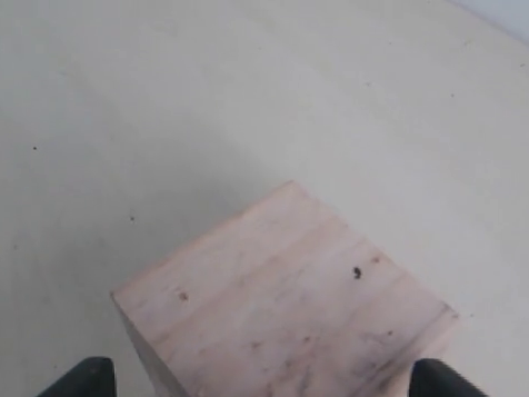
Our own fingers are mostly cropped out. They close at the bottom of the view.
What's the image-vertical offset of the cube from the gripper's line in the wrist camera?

up: 9 millimetres

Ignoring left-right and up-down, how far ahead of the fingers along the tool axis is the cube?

about 9 millimetres

